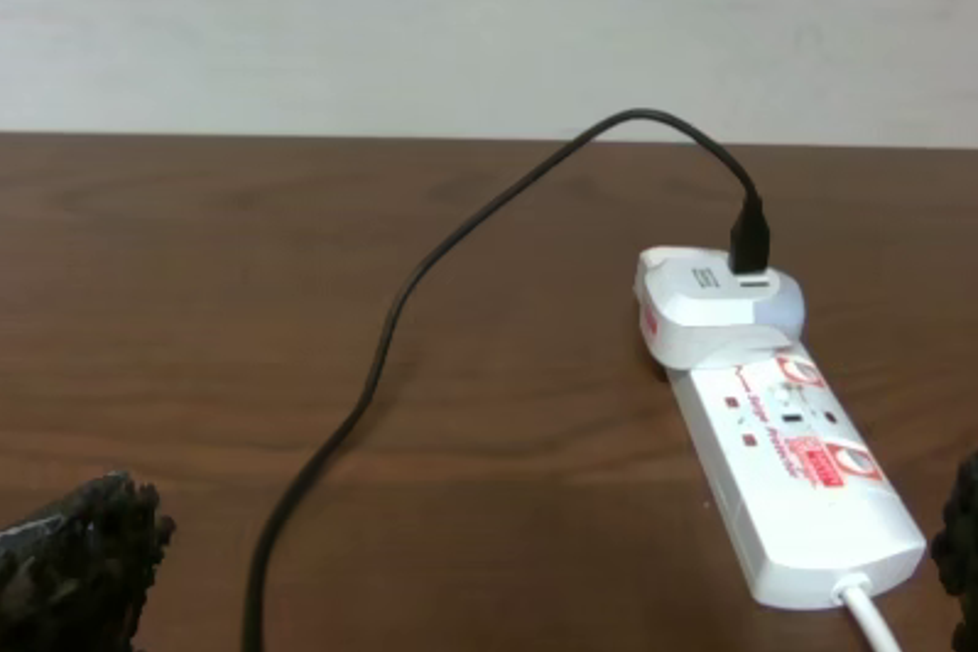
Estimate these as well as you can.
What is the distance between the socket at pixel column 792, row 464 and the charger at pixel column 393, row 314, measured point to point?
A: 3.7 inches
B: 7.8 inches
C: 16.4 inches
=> B
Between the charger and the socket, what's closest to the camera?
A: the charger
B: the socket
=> B
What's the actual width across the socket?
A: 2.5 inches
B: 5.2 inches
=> A
